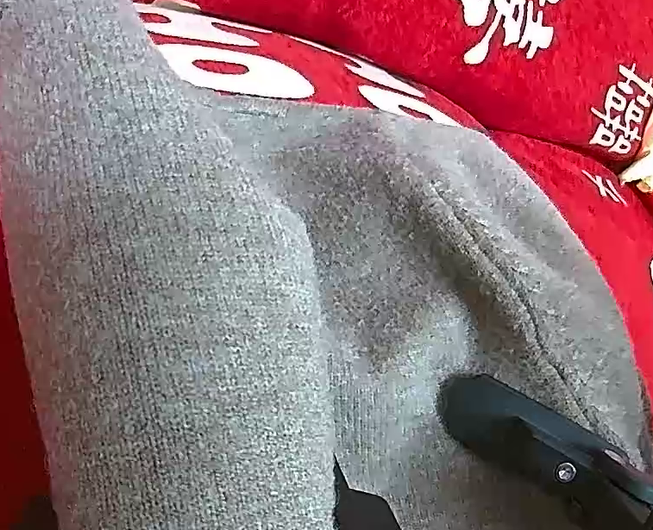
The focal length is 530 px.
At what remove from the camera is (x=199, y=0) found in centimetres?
38.3

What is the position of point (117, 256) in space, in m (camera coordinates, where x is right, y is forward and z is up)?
(-0.035, 0.085, 0.002)

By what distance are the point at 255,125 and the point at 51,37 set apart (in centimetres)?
8.7

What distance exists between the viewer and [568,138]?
2.257ft

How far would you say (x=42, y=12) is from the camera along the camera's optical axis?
10.6 centimetres

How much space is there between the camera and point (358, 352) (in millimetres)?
135

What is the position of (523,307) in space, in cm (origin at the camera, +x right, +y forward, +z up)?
(5.4, 13.9, -1.0)

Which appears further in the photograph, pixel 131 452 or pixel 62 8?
pixel 62 8

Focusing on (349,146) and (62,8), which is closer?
(62,8)

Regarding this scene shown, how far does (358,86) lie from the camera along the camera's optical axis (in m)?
0.448

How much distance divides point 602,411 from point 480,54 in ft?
1.561

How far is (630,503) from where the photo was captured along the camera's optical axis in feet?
0.321

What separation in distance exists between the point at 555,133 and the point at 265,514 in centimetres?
71.4

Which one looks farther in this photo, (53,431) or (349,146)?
(349,146)

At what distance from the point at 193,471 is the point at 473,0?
0.514 meters

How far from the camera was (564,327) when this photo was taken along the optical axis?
0.140 metres

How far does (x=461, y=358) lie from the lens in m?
0.149

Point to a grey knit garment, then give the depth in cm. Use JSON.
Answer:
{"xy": [168, 258], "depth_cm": 8.8}
